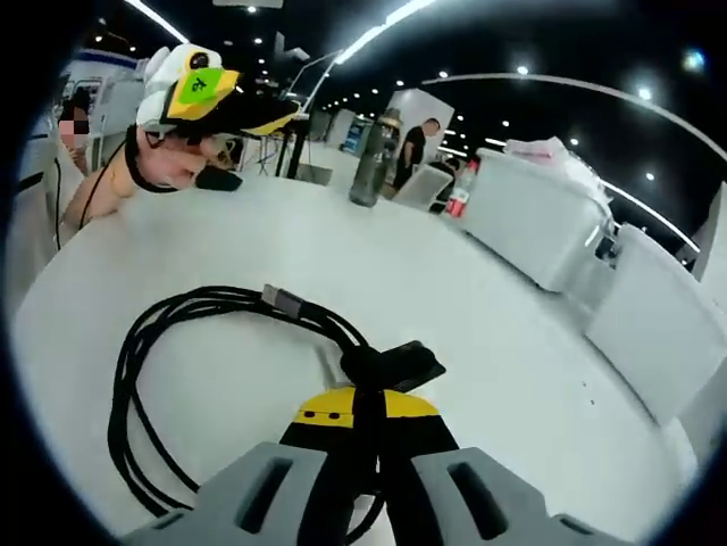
How much distance separates the camera from the black Velcro strap @ <392, 365> (mm)?
=> About 129 mm.
does the camera sit more than 400 mm from the point at <534, 367>
=> Nope.
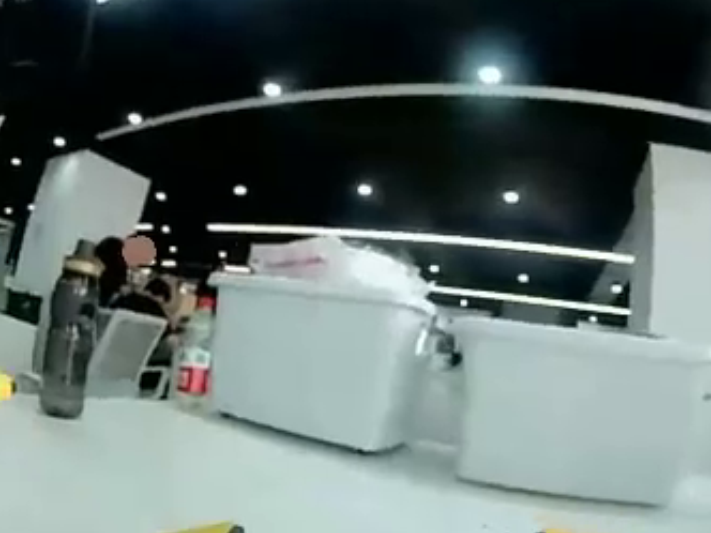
How much distance separates the camera from the point at <397, 3> (mm)?
=> About 2517 mm.
does the camera sit more than 10000 mm from the point at <93, 155>
=> Nope.
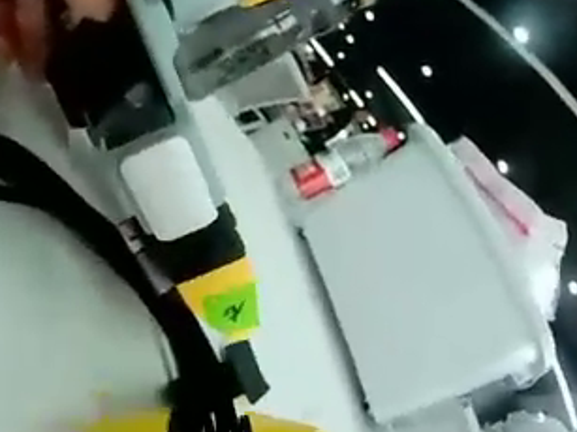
How much distance separates the camera from the point at <303, 258> (mm)?
=> About 606 mm.
does the camera sit more than 10000 mm from the point at <399, 83>
=> Nope.
